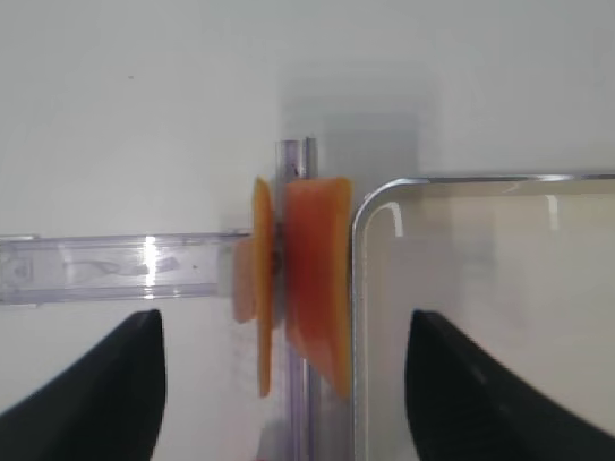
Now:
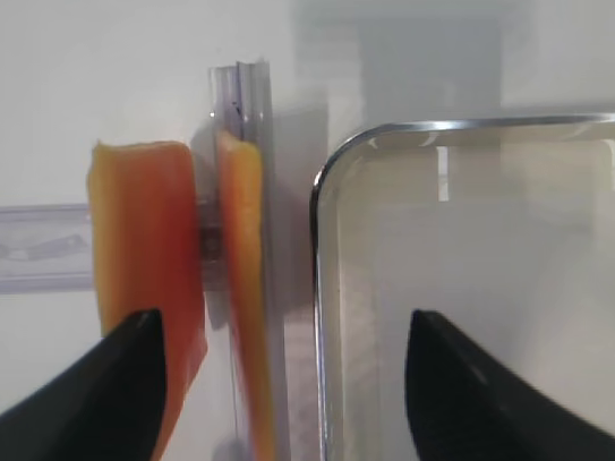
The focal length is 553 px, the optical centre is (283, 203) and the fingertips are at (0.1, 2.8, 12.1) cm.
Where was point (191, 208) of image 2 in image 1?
[270, 237]
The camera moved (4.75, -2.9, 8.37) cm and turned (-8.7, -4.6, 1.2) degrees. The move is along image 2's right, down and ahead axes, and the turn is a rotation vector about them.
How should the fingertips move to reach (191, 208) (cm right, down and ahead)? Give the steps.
Same point in image 1: (270, 237)
Lens distortion: small
Without the rotation = (270, 237) rotated by (8.7, 4.6, -1.2) degrees = (314, 153)
Parallax in x = 314 - 191 = 123 px
Pixels from centre = 314 - 283 = 31 px
Depth = (focal length · move right - pixels from centre · move ahead) / parallax = (553 · 4.75 - 31 · 8.37) / 123 = (2626.75 - 259.47) / 123 = 2367.28 / 123 = 19.2 cm
Right of the camera = (x - centre x) · depth / focal length = (191 - 283) · 19.2 / 553 = -3.2 cm
Down from the camera = (y - centre y) · depth / focal length = (208 - 203) · 19.2 / 553 = 0.2 cm
From the fingertips = (right, down, depth) - fingertips = (-3.2, 0.2, 19.2) - (0.1, 2.8, 12.1) = (-3.3, -2.6, 7.1) cm
Would closing now pinch that exact spot? no
